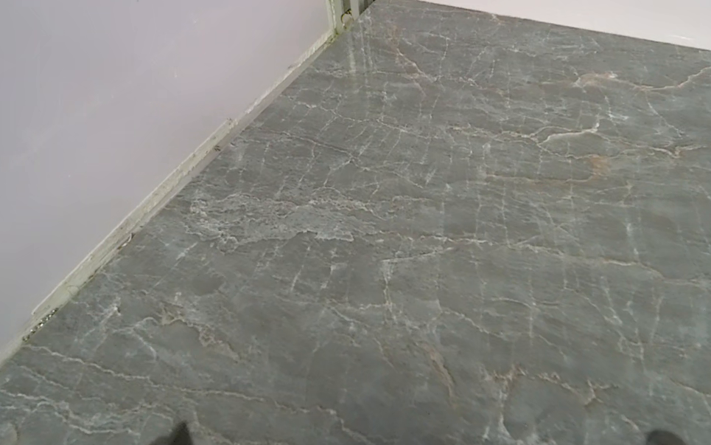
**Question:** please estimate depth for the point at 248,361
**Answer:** About 22.5 cm.

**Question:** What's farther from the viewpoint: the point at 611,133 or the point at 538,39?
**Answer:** The point at 538,39.

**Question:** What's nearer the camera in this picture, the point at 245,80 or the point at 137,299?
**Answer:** The point at 137,299.

